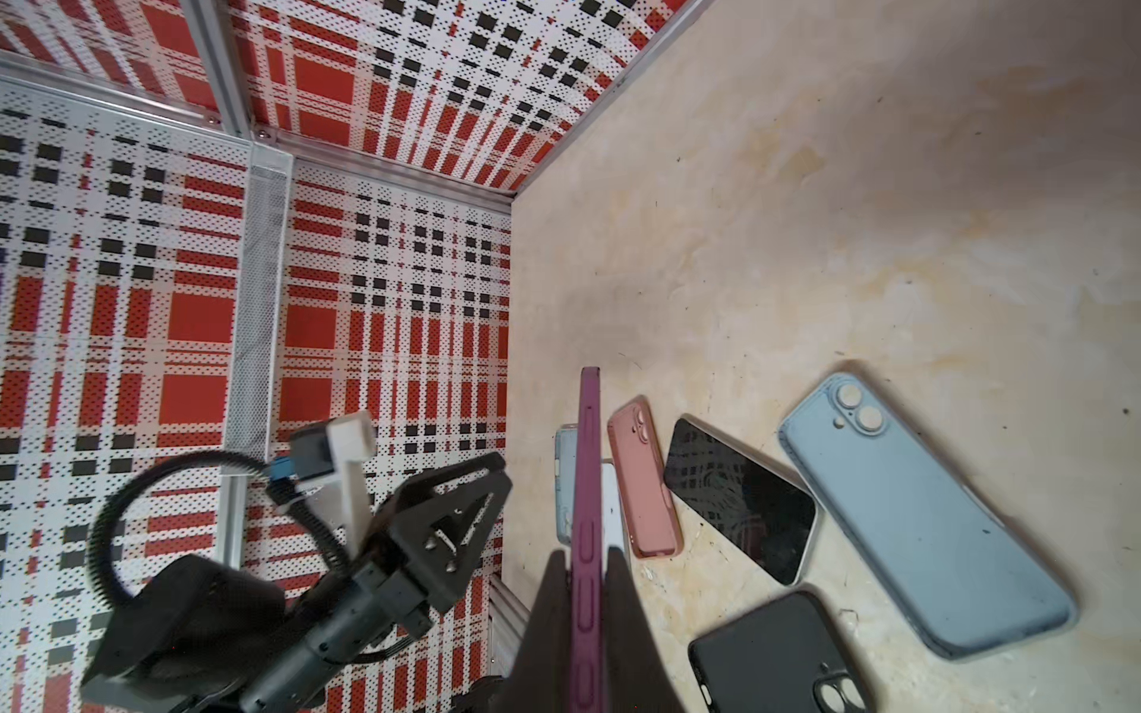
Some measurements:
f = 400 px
### Which way must the black phone case seen at (762, 662) move to reach the pale grey phone case seen at (976, 595), left or right?
right

### Is the black phone case seen at (762, 662) closer to the camera or farther from it than the pale grey phone case seen at (976, 595)?
farther

### Would the gripper, opening to 150 millimetres, be too small for the pale grey phone case seen at (976, 595)?
No.

